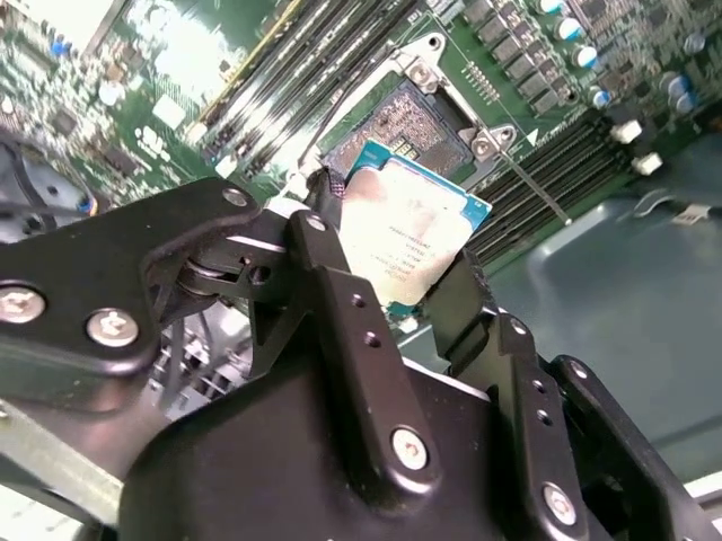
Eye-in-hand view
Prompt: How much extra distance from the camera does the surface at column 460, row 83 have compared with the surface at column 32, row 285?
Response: 5.8 inches

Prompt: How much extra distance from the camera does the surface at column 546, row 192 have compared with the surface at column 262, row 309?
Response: 4.7 inches

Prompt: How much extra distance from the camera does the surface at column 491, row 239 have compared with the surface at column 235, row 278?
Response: 5.5 inches

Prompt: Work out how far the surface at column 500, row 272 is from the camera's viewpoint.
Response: 10.2 inches

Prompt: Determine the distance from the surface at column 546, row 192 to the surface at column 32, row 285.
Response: 8.9 inches

